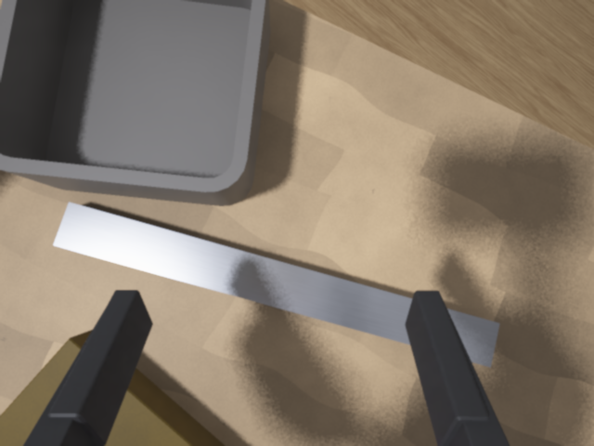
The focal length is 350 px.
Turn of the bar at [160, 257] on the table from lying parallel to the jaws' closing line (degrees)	16
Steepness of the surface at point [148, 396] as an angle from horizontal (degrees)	90
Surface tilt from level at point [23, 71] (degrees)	90
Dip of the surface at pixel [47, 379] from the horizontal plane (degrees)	0
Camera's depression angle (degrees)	83
